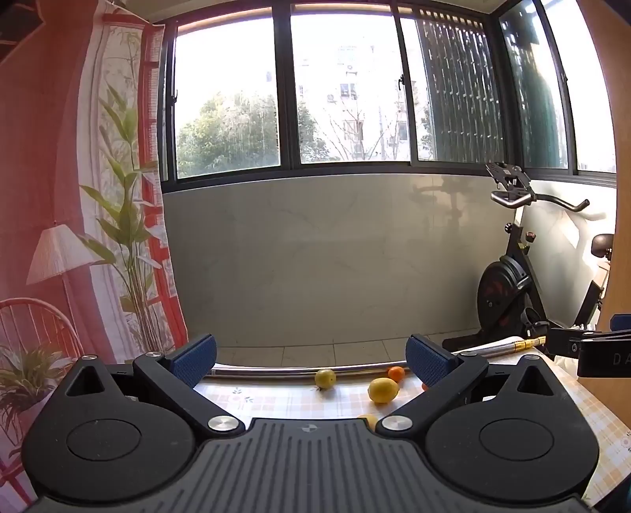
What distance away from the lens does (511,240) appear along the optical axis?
122.4 cm

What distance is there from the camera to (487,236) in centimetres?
156.6

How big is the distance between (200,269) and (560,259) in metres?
1.993

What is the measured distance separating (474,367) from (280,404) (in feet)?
1.914

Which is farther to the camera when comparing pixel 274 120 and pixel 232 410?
pixel 274 120

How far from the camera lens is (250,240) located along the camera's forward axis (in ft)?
5.240

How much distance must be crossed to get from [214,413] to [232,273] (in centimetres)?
163.6

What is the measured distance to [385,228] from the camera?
157.1cm

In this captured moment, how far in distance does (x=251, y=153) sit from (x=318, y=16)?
1038 millimetres

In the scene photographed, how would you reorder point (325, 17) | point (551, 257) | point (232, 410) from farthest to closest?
point (325, 17) → point (551, 257) → point (232, 410)

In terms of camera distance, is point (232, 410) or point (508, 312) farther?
point (508, 312)

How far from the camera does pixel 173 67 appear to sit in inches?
56.69

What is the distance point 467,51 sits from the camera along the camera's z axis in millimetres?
1444

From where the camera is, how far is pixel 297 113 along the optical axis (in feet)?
5.137

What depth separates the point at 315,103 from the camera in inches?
60.94

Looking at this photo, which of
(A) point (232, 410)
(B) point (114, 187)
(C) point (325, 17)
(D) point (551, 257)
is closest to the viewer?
(A) point (232, 410)

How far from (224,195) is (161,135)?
667 mm

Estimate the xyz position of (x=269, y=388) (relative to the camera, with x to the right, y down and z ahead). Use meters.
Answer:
(-0.096, 0.282, 0.647)

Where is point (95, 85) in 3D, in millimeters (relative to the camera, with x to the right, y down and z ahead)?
(-638, -538, 571)

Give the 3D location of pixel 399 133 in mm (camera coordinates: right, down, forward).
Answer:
(528, -797, 1585)

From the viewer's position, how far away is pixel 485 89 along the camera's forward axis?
151.6 cm

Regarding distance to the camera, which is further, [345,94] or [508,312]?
[345,94]

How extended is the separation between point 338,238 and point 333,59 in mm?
1105
